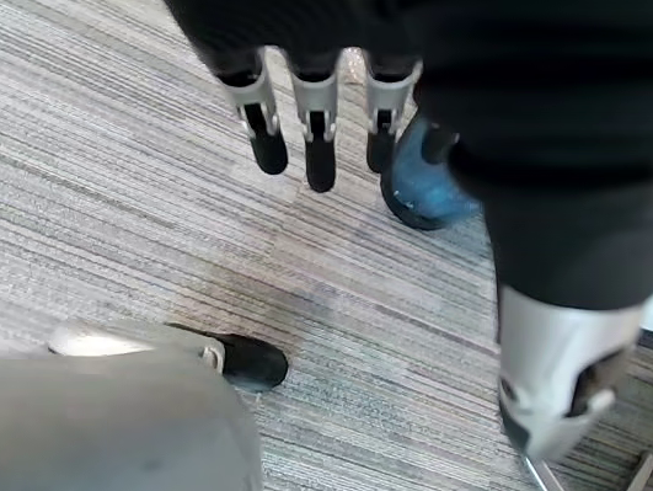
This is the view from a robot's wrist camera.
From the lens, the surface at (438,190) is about 49.6 cm away.
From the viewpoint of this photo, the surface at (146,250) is 53.9 cm away.
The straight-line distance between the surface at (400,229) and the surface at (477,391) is 29.4 cm.
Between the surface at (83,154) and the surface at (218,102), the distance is 20.6 cm.
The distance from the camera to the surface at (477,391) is 58.4 cm.
